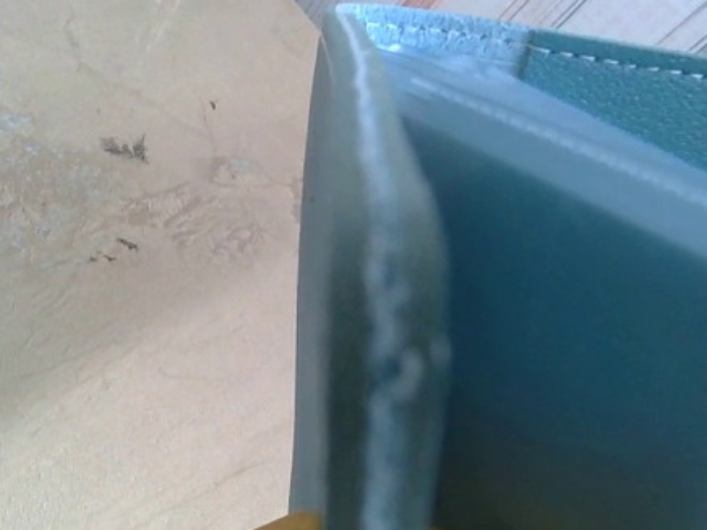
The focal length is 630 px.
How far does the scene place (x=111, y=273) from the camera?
332mm

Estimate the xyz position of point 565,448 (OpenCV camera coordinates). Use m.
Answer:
(0.024, 0.021, 0.073)

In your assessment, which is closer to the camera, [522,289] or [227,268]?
[522,289]

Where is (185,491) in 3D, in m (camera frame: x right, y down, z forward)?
(-0.079, 0.107, 0.288)

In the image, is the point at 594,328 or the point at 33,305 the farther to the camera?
the point at 33,305

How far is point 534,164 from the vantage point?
68 mm

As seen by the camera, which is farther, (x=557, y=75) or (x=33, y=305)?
(x=33, y=305)

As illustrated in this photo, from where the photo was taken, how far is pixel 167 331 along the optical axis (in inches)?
13.12

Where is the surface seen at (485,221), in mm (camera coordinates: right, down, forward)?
(14, -5, 71)

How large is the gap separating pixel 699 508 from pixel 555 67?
77 mm

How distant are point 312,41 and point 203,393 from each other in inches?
16.61

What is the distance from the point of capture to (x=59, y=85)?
1.273ft

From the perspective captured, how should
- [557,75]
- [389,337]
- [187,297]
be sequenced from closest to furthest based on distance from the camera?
[389,337]
[557,75]
[187,297]

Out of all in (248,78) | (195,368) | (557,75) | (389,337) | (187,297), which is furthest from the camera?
(248,78)

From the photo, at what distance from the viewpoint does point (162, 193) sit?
15.34 inches

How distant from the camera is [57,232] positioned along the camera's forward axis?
32.7 cm

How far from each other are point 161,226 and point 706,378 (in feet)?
1.133

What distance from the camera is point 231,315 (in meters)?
0.367

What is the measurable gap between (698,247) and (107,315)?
0.301 metres

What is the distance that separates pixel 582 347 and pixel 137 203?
0.342m

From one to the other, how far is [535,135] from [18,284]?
29.1 cm

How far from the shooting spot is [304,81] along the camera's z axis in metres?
0.575

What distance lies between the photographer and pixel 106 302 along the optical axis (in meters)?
0.321
